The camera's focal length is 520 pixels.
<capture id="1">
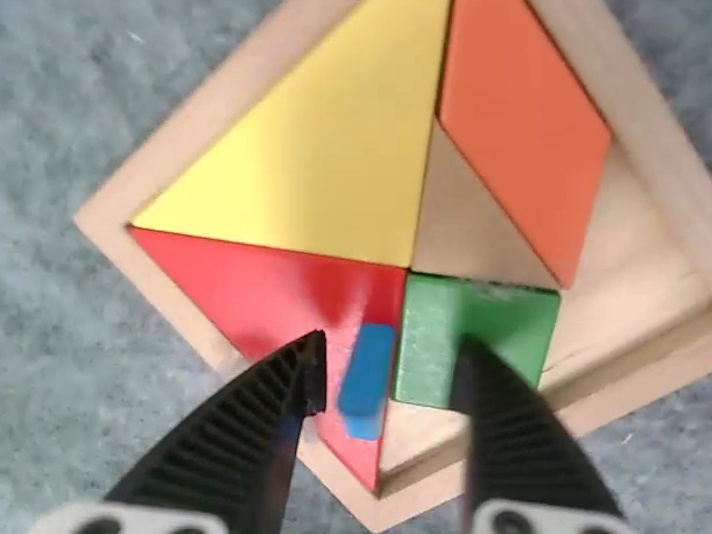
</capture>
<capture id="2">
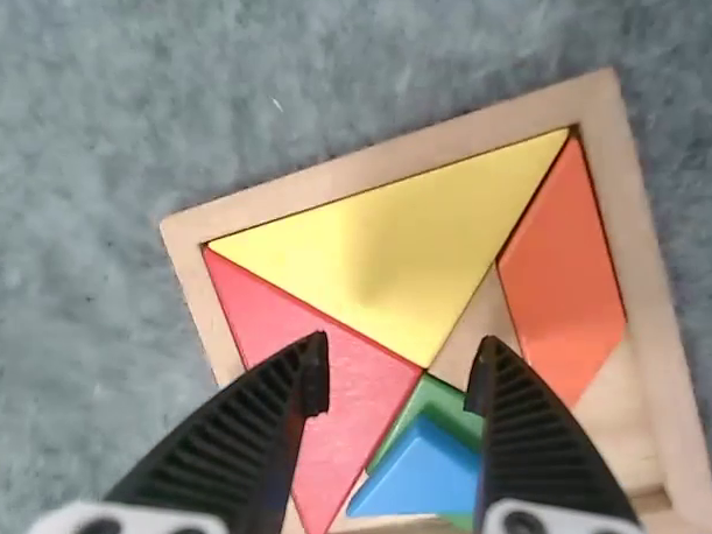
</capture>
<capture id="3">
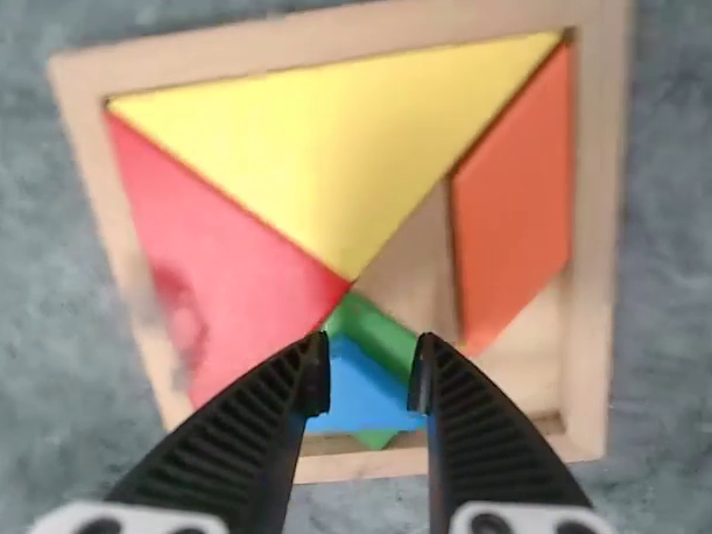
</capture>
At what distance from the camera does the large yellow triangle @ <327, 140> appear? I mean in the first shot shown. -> Roughly 11.4 centimetres from the viewpoint.
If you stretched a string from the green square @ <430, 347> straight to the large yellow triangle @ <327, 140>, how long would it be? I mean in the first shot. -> Just about 5.4 centimetres.
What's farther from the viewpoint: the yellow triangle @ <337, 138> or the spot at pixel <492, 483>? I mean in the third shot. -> the yellow triangle @ <337, 138>
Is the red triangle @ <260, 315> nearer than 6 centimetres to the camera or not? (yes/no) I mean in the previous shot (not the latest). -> No.
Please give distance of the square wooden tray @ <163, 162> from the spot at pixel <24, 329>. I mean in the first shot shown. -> Roughly 7.9 centimetres.
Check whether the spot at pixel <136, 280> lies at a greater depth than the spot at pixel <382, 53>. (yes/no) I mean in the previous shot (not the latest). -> Yes.
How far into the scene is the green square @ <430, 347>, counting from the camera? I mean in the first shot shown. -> Approximately 12.7 centimetres.
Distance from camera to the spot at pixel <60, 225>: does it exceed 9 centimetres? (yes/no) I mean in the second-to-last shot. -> Yes.
